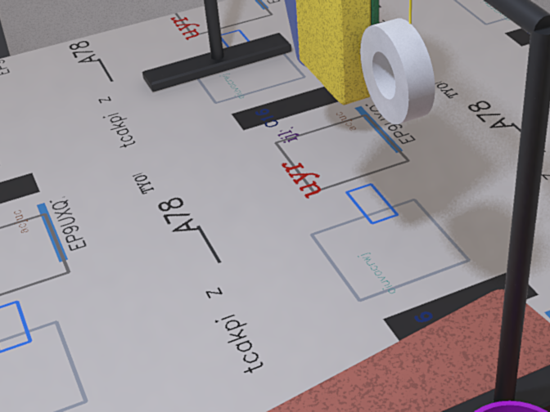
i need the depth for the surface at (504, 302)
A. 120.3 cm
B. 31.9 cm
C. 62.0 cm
C
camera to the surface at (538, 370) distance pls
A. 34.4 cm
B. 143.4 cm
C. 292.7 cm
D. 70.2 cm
D
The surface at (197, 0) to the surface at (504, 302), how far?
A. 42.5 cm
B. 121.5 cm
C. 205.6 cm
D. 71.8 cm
C
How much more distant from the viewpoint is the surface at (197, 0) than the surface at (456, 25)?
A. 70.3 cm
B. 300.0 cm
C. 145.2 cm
C
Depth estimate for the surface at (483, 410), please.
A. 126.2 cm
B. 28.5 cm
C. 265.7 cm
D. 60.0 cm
D
